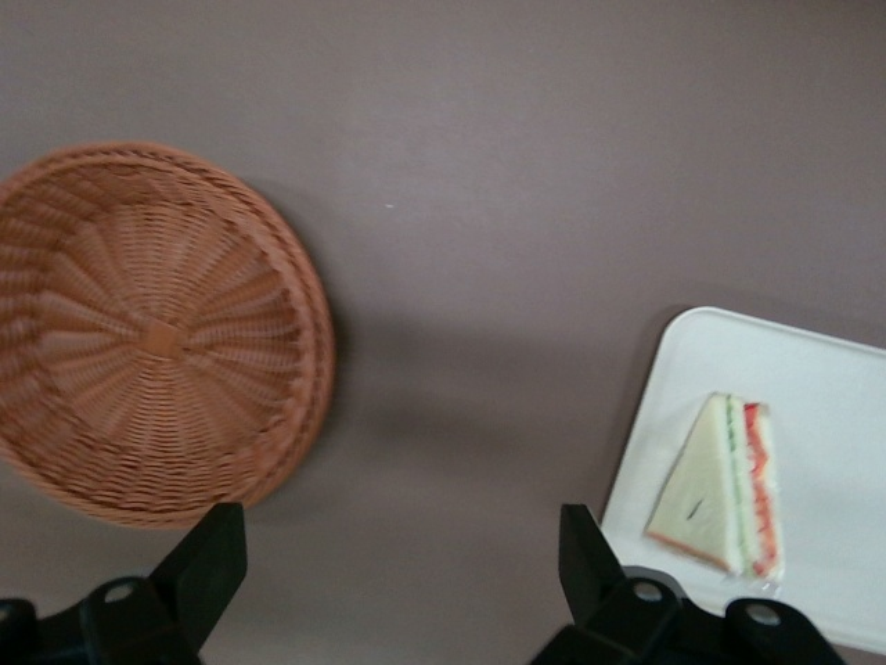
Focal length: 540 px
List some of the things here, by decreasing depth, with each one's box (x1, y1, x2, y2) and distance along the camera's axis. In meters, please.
- white tray: [602, 308, 886, 653]; 0.451 m
- brown wicker basket: [0, 143, 334, 528]; 0.440 m
- sandwich: [645, 393, 784, 582]; 0.399 m

